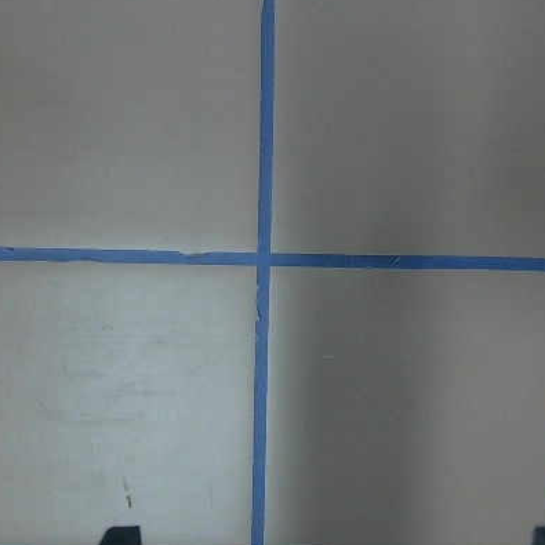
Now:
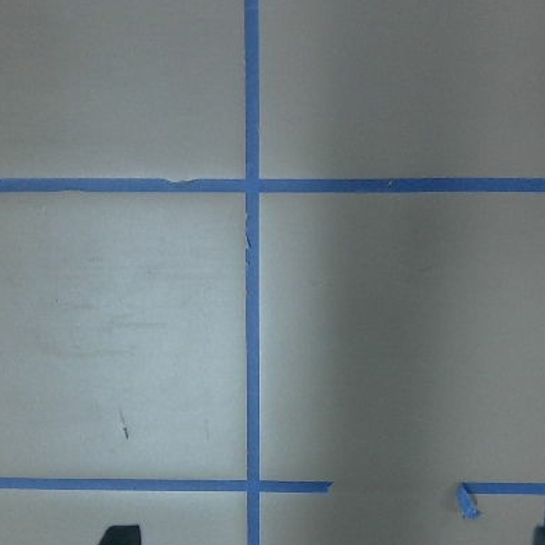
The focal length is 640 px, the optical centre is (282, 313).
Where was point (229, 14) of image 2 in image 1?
[245, 97]
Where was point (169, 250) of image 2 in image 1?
[179, 320]
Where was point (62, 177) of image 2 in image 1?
[76, 247]
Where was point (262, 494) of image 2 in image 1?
out of view
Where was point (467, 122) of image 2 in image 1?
[470, 203]
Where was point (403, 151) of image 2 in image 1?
[409, 229]
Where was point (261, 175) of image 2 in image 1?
[273, 250]
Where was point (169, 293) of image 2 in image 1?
[177, 362]
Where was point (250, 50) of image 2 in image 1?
[264, 131]
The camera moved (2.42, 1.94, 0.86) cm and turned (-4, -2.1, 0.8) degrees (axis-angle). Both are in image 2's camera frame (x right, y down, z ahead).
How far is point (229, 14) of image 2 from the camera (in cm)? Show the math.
Same point in image 1: (245, 97)
Lens distortion: small
Corrected for the turn = (245, 97) rotated by (4, 2.1, -0.8) degrees = (264, 47)
Disparity in x = 264 − 229 = 35 px
Pixels from centre = 264 − 282 = -18 px
Depth = (focal length × move right − pixels from centre × move ahead) ÷ disparity = (640 × 2.42 − (-18) × 0.86) ÷ 35 = (1548.8 − (-15.48)) ÷ 35 = 1564.28 ÷ 35 = 44.7 cm
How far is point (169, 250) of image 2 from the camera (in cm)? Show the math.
Same point in image 1: (179, 320)
Lens distortion: small
Corrected for the turn = (179, 320) rotated by (4, 2.1, -0.8) degrees = (203, 277)
Disparity in x = 203 − 169 = 34 px
Pixels from centre = 203 − 282 = -79 px
Depth = (focal length × move right − pixels from centre × move ahead) ÷ disparity = (640 × 2.42 − (-79) × 0.86) ÷ 34 = (1548.8 − (-67.94)) ÷ 34 = 1616.74 ÷ 34 = 47.6 cm
